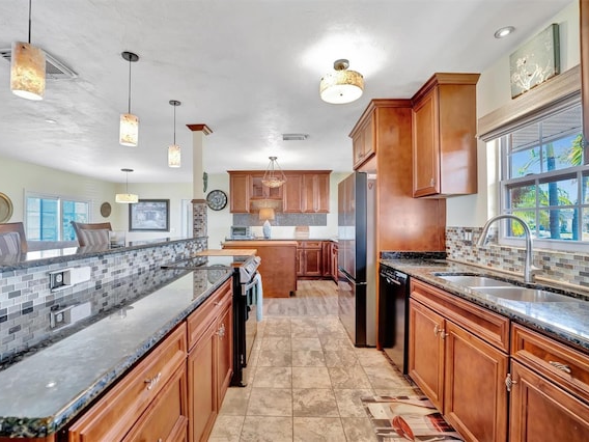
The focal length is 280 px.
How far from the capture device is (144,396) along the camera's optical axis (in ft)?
2.71

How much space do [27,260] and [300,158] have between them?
14.1 feet

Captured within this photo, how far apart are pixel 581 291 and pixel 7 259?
2543 millimetres

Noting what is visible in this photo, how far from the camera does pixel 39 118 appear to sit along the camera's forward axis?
301 centimetres

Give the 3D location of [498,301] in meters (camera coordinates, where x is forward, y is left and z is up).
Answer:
(1.28, -0.91, -0.36)

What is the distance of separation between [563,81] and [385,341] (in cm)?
223

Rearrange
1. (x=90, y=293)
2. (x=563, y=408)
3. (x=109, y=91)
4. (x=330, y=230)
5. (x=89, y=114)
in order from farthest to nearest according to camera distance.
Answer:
(x=330, y=230) > (x=89, y=114) > (x=109, y=91) > (x=90, y=293) > (x=563, y=408)

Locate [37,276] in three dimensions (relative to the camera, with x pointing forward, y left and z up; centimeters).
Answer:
(102, 98, -21)

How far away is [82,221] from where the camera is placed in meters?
6.69

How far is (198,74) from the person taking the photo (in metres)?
2.13

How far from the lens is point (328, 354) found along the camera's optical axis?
2582mm

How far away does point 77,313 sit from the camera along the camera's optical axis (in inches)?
38.8

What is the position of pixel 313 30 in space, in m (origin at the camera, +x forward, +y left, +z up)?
(1.66, -0.11, 1.13)

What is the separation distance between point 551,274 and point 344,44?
6.04 ft

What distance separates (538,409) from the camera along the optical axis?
3.48 feet

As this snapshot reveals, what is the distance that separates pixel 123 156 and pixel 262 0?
4296 mm

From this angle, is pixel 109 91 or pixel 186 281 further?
pixel 109 91

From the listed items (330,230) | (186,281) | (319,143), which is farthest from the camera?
(330,230)

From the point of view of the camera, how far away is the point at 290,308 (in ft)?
13.0

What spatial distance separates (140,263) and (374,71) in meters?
2.17

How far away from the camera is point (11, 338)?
0.76 metres

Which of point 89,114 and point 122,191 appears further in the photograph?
point 122,191

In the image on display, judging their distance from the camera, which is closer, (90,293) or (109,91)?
(90,293)
